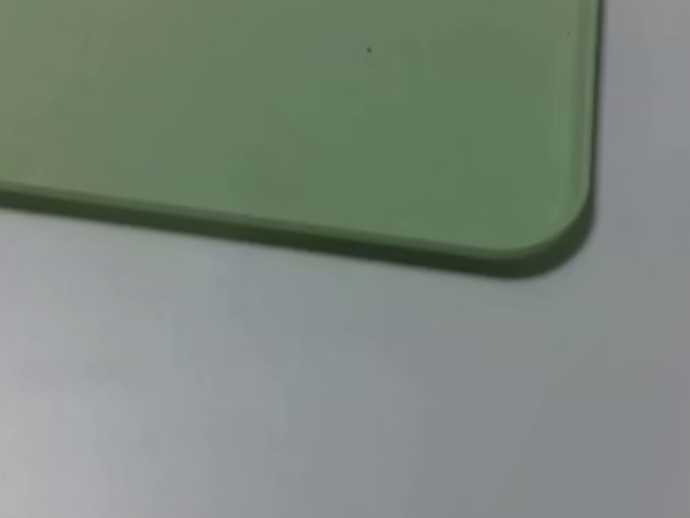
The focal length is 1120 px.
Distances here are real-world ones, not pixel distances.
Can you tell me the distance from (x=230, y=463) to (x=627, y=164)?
0.595 ft

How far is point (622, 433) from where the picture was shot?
367 millimetres

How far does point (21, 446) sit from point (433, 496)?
5.20 inches

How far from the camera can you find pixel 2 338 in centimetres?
38.2

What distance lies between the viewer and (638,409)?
0.372m

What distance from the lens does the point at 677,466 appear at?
1.189 ft

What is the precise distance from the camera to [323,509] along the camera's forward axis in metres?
0.355

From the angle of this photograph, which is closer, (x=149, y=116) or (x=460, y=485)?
(x=460, y=485)

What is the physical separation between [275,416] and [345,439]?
2.4 centimetres

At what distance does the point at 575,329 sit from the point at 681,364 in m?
0.036

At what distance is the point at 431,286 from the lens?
392mm

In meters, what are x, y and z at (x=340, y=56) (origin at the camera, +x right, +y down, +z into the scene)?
(-0.002, -0.078, 0.436)

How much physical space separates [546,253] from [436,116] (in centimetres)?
6.8

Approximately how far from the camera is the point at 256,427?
0.368 metres

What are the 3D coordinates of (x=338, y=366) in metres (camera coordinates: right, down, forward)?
(-0.002, 0.036, 0.378)

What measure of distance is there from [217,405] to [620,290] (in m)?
0.144

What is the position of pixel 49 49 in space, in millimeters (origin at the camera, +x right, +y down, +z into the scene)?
(-114, -81, 436)

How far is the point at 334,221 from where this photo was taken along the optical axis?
1.320ft

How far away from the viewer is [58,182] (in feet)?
1.340
